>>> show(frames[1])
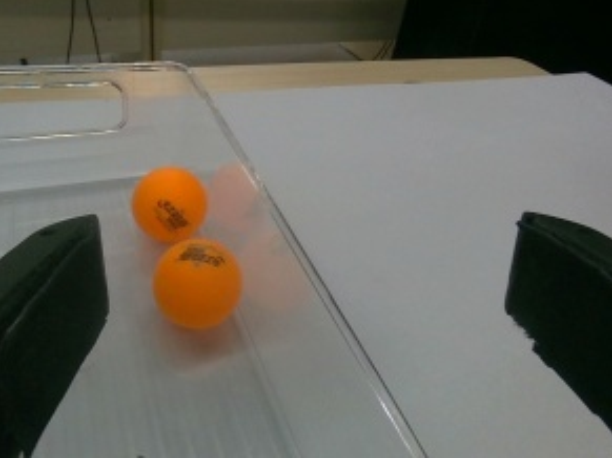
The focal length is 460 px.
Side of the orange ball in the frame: left.
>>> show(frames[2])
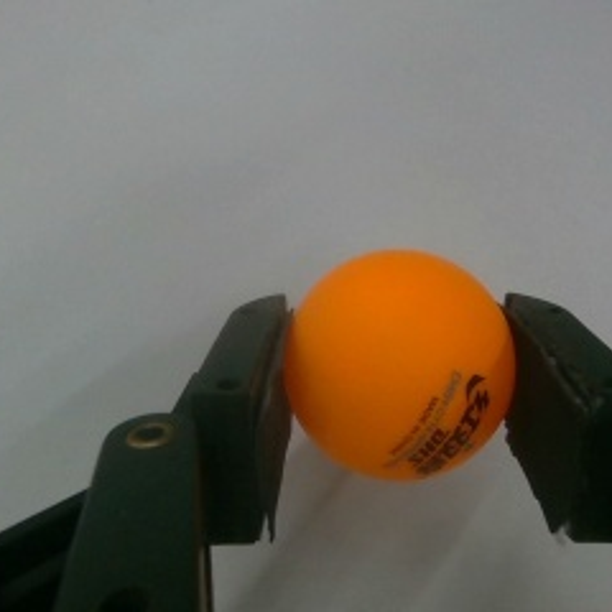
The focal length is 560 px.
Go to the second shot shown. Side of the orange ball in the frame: right.
